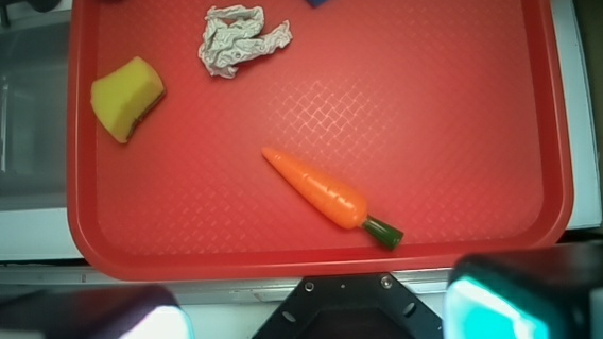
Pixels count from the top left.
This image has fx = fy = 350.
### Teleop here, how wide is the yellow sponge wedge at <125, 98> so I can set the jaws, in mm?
58

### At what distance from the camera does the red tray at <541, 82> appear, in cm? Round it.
29

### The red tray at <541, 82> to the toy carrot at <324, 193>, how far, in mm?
214

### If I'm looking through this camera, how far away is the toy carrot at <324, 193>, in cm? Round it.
27

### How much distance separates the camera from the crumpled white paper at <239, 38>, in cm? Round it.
27

